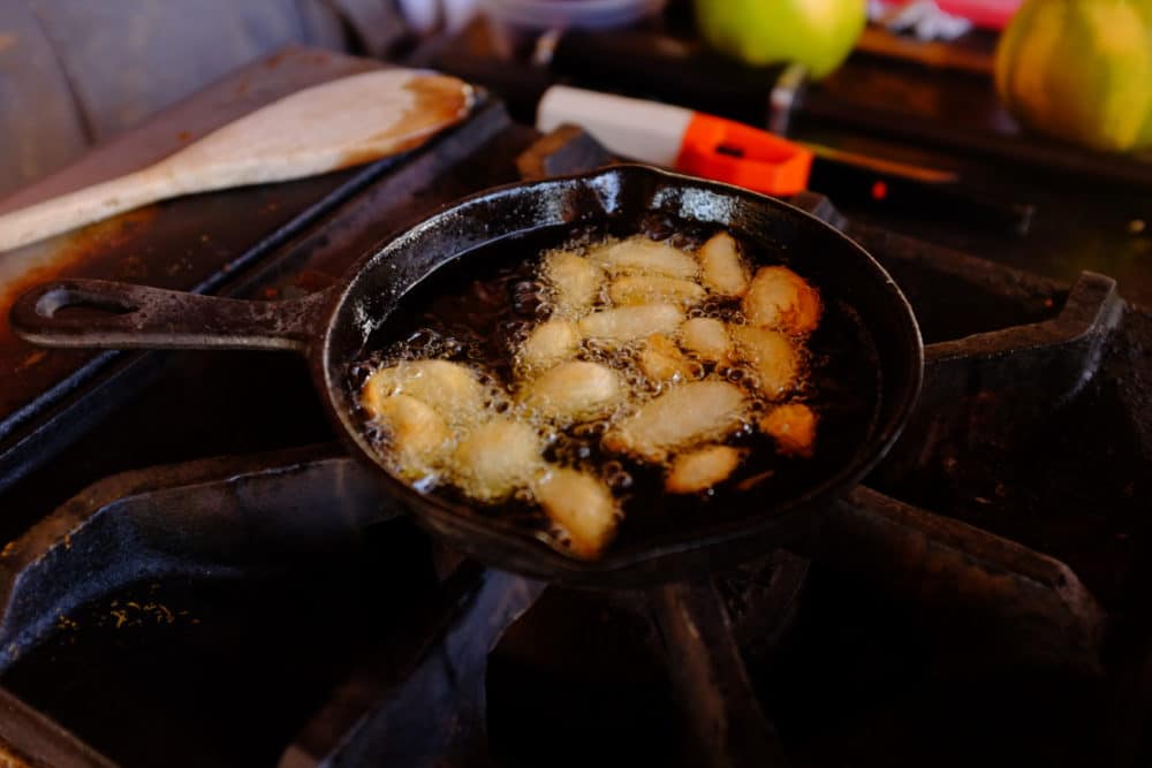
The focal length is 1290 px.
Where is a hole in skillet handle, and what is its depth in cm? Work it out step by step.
Position in the image: (81, 302)
Opposite edges: (36, 301), (138, 304)
Size in the image = √((138 − 36)² + (304 − 301)²) = 102 px
True size ≈ 3.0 cm
Depth = focal length × true size ÷ size in the image = 1290 × 3.0 ÷ 102 = 37.9 cm
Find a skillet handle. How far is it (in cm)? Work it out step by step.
Position in the image: (160, 319)
Opposite edges: (10, 312), (321, 324)
Size in the image = √((321 − 10)² + (324 − 312)²) = 311 px
True size ≈ 8.8 cm
Depth = focal length × true size ÷ size in the image = 1290 × 8.8 ÷ 311 = 36.5 cm
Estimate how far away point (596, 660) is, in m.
0.377
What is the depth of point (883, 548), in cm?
36.3
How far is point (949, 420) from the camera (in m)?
0.420
